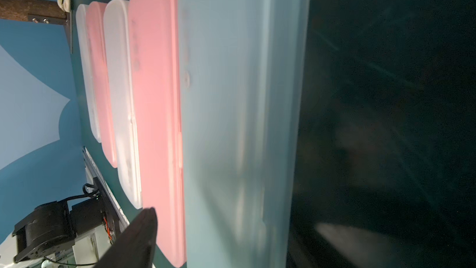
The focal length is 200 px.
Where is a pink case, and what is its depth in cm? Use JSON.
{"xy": [95, 9], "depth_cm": 24.8}
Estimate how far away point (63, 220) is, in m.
0.411
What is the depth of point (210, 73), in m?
0.088
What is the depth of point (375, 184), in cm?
6.8
